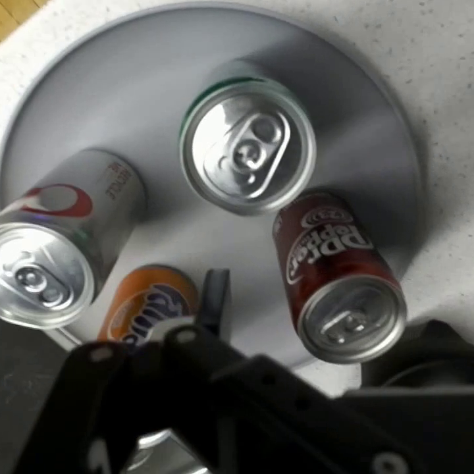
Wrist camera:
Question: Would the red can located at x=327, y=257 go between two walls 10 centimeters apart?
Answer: Yes

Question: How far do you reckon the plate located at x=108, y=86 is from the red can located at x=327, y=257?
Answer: Straight line: 15.7 centimeters.

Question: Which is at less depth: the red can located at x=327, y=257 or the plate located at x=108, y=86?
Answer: The red can, it seems.

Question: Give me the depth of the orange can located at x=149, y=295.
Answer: It's about 29.5 centimeters away.

